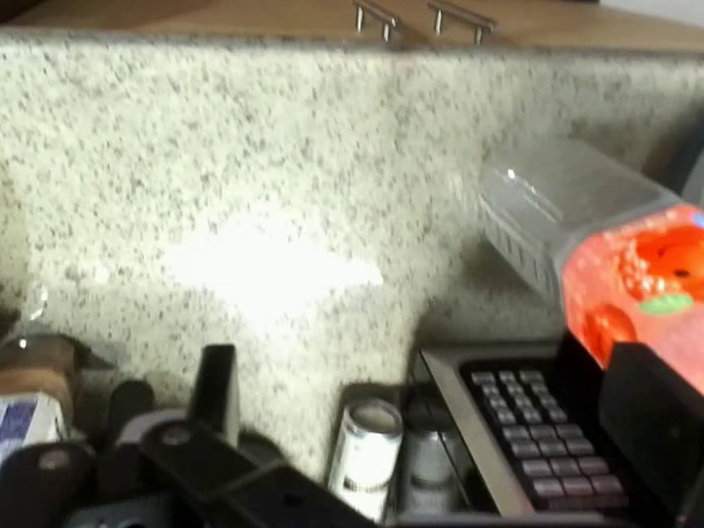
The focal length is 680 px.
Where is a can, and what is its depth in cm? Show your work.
Position in the image: (365, 444)
Edges: (335, 450), (395, 464)
Size in the image = √((395 − 335)² + (464 − 450)²) = 62 px
Real size ≈ 5.5 cm
Distance from the camera = focal length × real size / size in the image = 680 × 5.5 / 62 = 60.3 cm
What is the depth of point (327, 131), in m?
0.472
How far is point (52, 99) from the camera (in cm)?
43.4
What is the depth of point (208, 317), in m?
0.540
